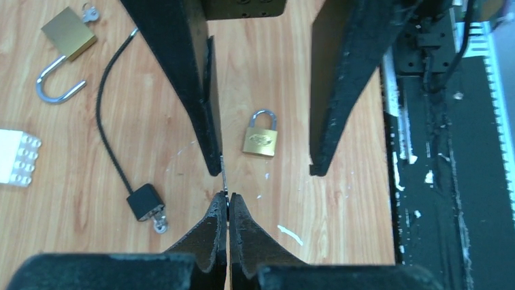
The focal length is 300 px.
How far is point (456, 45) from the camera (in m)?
0.353
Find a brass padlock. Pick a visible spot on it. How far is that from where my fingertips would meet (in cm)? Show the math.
Where the fingertips would meet: at (229, 200), depth ~ 14.9 cm
Brass padlock: at (259, 145), depth ~ 34.6 cm
Forward = object depth - fingertip depth = 34.6 - 14.9 = 19.7 cm
Right of the fingertips ~ 3.4 cm
Down from the fingertips ~ -4.1 cm
Total distance = sqrt(forward**2 + right**2 + down**2) = sqrt(19.7**2 + 3.4**2 + (-4.1)**2) = 20.4 cm
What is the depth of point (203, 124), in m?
0.121
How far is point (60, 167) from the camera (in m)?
0.371
